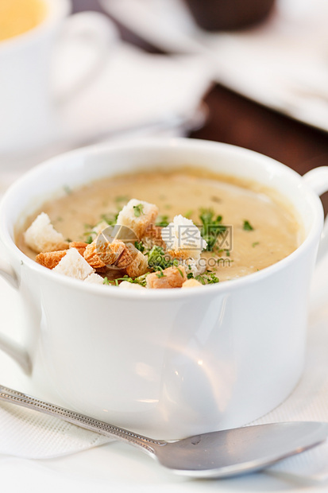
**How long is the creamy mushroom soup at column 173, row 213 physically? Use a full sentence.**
A ruler laid along the creamy mushroom soup at column 173, row 213 would read about 9.8 centimetres.

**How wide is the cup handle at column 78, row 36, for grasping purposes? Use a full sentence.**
The cup handle at column 78, row 36 has a width of 2.4 centimetres.

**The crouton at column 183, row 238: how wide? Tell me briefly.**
The crouton at column 183, row 238 measures 1.5 centimetres across.

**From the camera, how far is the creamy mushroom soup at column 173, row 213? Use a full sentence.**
The camera sees the creamy mushroom soup at column 173, row 213 at a depth of 34.4 centimetres.

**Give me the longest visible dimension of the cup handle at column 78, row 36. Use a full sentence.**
The longest measurement of the cup handle at column 78, row 36 is around 4.9 centimetres.

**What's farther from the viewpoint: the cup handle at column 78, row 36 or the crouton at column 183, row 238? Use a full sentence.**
Checking the cup handle at column 78, row 36 against the crouton at column 183, row 238, the farther from the camera turns out to be the cup handle.

